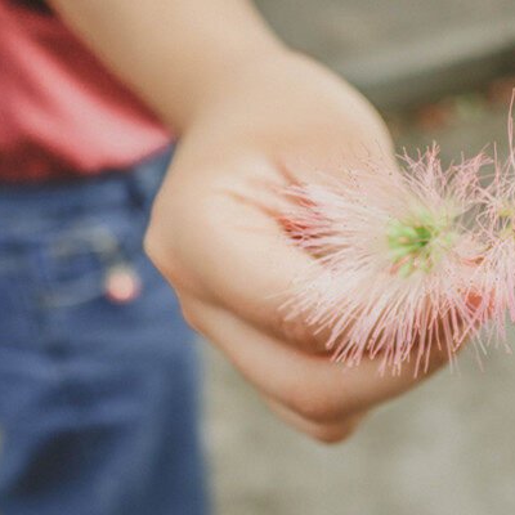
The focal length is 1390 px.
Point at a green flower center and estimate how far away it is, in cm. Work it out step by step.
Position in the image: (416, 242)
Opposite edges: (393, 262), (447, 220)
Span in pixels = √((447 - 393)² + (262 - 220)²) = 68 px
True span ≈ 1.4 cm
Distance from the camera = focal length · true span / span in pixels = 1390 · 1.4 / 68 = 28.6 cm
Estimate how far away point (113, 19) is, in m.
0.343
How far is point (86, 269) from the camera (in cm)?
42.4
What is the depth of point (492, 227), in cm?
28.6
